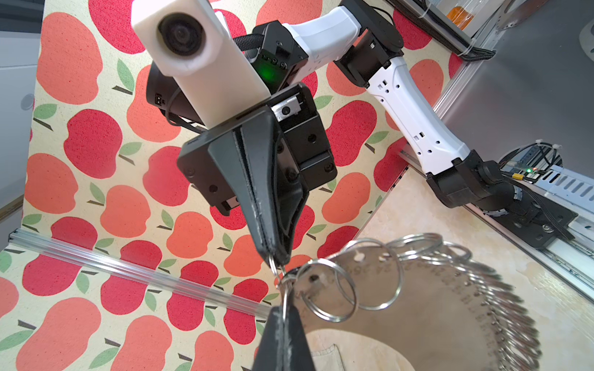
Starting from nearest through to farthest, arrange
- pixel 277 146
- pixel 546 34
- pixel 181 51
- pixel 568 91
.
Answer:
1. pixel 181 51
2. pixel 277 146
3. pixel 568 91
4. pixel 546 34

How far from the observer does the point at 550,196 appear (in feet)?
1.378

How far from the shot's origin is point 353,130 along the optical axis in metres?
0.714

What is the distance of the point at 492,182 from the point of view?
411 mm

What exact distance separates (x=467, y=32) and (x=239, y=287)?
1033mm

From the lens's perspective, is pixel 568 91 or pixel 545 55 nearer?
pixel 568 91

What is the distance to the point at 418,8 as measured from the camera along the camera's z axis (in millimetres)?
581

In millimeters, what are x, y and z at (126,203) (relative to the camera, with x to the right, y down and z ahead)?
(-516, 51, 710)

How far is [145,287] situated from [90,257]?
0.623ft

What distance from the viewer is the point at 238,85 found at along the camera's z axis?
155mm

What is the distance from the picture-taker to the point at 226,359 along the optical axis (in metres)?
0.782

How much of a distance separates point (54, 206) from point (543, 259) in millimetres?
1128

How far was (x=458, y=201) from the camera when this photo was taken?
0.428 metres

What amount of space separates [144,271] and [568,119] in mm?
1114

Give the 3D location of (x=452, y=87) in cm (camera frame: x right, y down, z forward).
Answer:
(41.6, -24.7, 67.6)

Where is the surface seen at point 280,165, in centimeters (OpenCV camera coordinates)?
(-1.2, -1.3, 16.3)

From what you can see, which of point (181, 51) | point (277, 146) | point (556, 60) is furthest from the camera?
point (556, 60)

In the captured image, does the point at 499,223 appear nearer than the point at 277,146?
No

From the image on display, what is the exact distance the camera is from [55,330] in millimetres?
609

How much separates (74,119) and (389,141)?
33.87 inches

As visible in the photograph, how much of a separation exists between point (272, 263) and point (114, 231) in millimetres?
854

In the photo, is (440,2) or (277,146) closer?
(277,146)

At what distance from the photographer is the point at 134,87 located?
1.891ft
